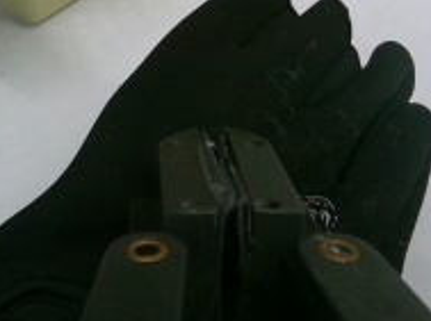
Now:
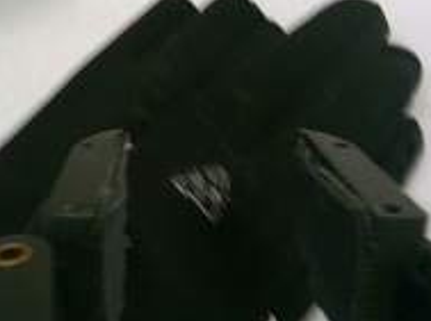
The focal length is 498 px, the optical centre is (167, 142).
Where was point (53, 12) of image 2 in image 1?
[74, 86]
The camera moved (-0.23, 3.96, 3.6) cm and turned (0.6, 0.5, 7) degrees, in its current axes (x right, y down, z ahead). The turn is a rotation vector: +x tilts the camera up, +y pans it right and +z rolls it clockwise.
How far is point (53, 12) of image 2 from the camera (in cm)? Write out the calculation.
In image 1: (74, 86)
Lens distortion: small
Without the rotation = (74, 86) rotated by (-0.6, -0.5, -7) degrees = (64, 103)
Shift in y = 103 - 12 = 91 px
Pixels from centre = 103 - 142 = -39 px
Depth = (focal length × move down - pixels from centre × move ahead) / shift = (498 × 3.96 - (-39) × 3.6) / 91 = (1972.08 - (-140.4)) / 91 = 2112.48 / 91 = 23.2 cm
